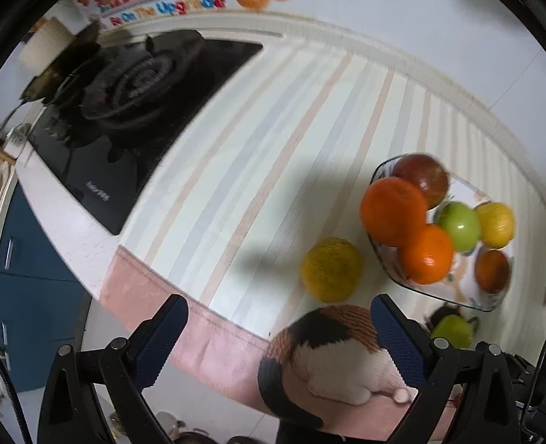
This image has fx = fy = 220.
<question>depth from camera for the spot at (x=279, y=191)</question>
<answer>Depth: 9.7 inches.</answer>
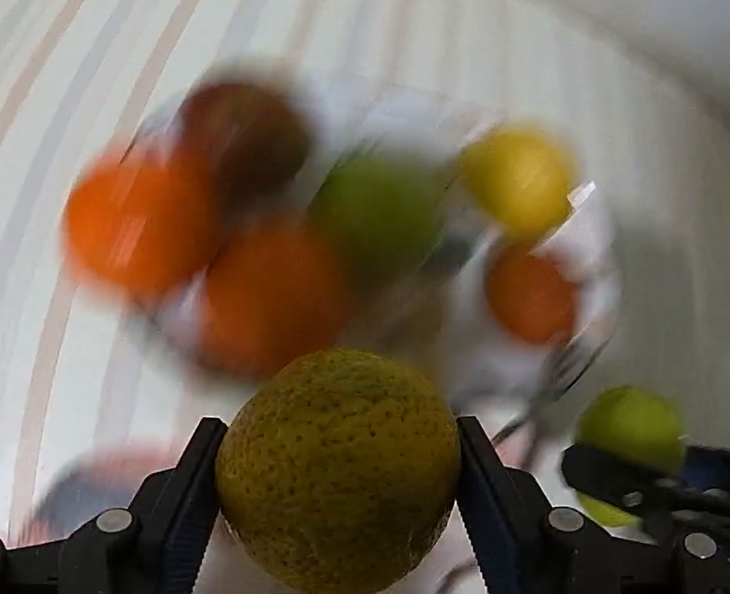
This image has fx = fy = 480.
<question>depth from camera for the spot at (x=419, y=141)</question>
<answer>Depth: 10.5 inches.</answer>
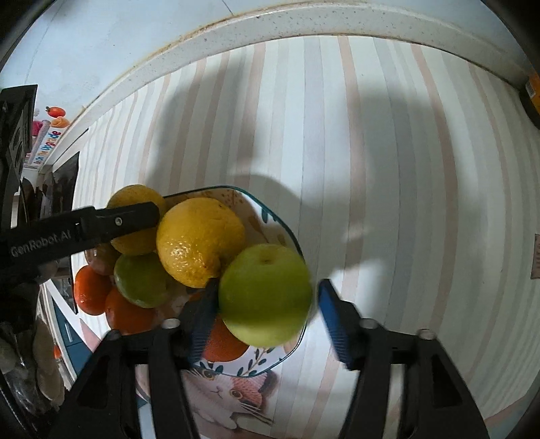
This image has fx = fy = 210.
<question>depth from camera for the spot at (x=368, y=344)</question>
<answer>Depth: 2.5 inches.</answer>
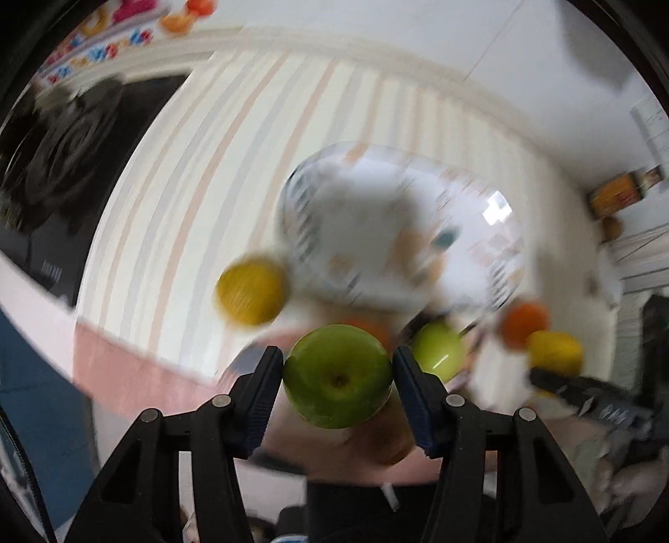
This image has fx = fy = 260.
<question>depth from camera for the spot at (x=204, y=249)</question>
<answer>Depth: 9.6 inches.</answer>
